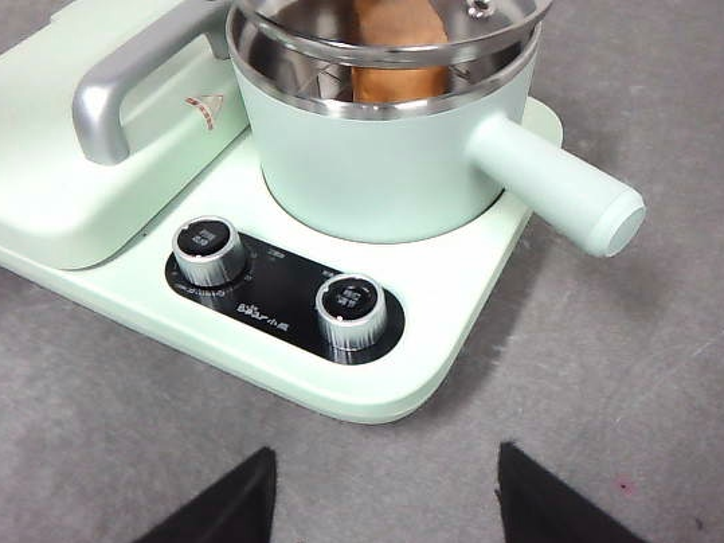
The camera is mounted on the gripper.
Question: Measure the sideways offset of the steamer located at x=374, y=161 from the jaws. Measure in cm.
Answer: 0.5 cm left.

Question: What advance is still needed to bring the fingertips level with the steamer located at x=374, y=161? Measure in cm.
Answer: 18.6 cm.

